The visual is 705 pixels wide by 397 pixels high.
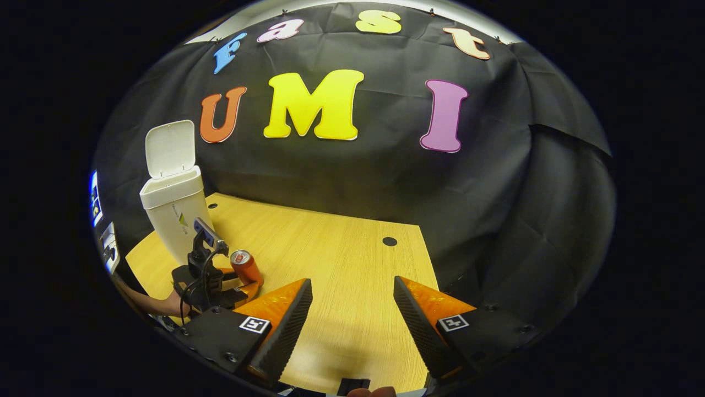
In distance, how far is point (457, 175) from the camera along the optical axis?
1.862ft

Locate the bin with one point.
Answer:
(177, 218)

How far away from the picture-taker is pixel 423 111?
1.571 feet

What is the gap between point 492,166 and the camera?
52.3cm

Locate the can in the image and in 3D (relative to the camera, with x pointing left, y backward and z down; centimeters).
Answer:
(246,267), at (23.2, -31.2, 15.7)

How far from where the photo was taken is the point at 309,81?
0.474 m

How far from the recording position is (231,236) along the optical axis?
52.2cm

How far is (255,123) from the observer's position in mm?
557

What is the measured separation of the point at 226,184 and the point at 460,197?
1060mm

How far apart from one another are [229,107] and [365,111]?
60.2cm

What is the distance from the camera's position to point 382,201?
66.9 centimetres

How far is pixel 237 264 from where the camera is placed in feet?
0.977

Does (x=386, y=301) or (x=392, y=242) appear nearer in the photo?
(x=386, y=301)

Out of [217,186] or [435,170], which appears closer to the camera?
[435,170]

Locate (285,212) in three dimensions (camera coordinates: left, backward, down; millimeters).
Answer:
(294, -731, 38)

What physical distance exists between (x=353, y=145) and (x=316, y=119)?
0.545 feet

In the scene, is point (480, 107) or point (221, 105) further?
point (221, 105)

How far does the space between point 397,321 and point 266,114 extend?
0.852 metres

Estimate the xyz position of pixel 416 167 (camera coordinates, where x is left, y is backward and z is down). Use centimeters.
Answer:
(-22.1, -58.0, -14.4)
